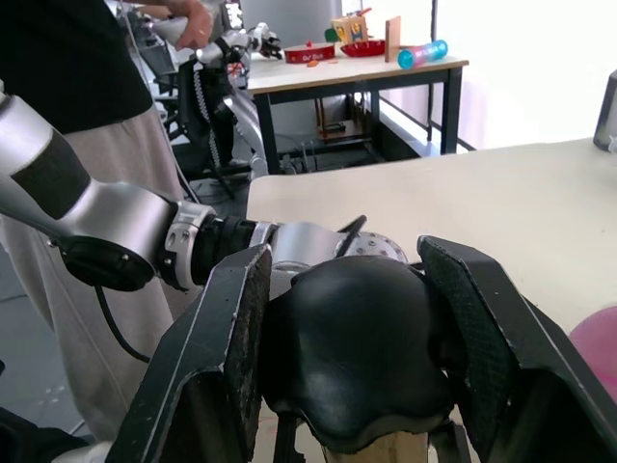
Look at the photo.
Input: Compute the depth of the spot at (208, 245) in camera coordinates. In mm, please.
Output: About 307 mm.
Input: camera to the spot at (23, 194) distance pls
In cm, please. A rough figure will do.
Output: It's about 26 cm away.
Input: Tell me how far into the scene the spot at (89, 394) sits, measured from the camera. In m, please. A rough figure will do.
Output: Maybe 0.73 m.
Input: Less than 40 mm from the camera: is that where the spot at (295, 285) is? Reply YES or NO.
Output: NO
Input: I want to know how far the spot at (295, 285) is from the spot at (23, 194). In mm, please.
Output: Estimated: 265 mm.
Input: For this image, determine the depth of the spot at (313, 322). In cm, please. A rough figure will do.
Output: I'd estimate 8 cm.
